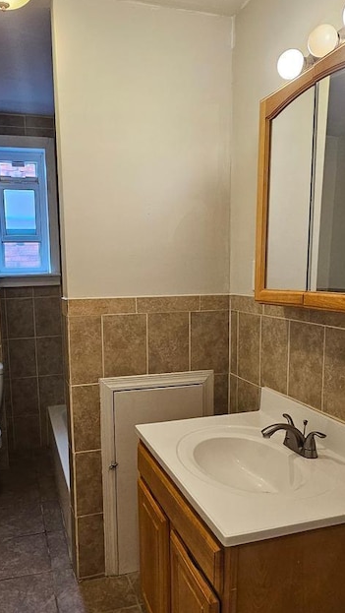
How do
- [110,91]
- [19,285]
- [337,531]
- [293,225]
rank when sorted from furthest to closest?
1. [19,285]
2. [110,91]
3. [293,225]
4. [337,531]

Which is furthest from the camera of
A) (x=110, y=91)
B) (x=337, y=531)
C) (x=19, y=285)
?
(x=19, y=285)

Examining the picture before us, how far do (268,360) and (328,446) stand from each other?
16.4 inches

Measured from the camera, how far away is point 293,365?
1.57m

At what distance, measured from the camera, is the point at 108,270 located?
1.84 metres

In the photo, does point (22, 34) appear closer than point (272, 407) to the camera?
No

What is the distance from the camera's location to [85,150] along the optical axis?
177 centimetres

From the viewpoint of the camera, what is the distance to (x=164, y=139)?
188 cm

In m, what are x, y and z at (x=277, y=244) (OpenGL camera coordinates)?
(0.35, 0.20, -1.56)

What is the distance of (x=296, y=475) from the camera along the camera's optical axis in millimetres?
1292

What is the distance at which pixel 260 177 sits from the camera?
1593mm

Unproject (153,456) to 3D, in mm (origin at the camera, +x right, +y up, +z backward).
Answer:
(-62, -490, -1419)

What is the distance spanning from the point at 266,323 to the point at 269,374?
7.7 inches

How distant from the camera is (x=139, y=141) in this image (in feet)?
6.03

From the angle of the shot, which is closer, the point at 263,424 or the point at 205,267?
the point at 263,424

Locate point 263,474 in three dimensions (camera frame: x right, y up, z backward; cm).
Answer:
(29, -55, -142)

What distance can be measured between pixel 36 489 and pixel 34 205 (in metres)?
2.01

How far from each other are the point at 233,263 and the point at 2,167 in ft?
6.91

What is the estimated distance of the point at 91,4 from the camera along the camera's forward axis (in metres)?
1.76

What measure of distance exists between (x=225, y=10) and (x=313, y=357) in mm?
1450

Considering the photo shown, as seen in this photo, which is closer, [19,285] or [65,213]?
[65,213]

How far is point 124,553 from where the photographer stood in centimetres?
193

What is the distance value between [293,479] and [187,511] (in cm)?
35
